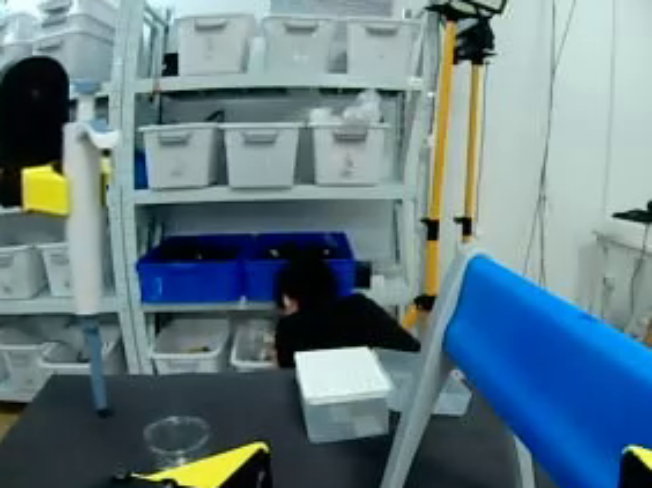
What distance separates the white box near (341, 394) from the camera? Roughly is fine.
0.5m

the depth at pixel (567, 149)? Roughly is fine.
2.4m

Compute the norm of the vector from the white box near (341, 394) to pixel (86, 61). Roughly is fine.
1.8m

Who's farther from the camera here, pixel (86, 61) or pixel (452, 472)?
Pixel (86, 61)

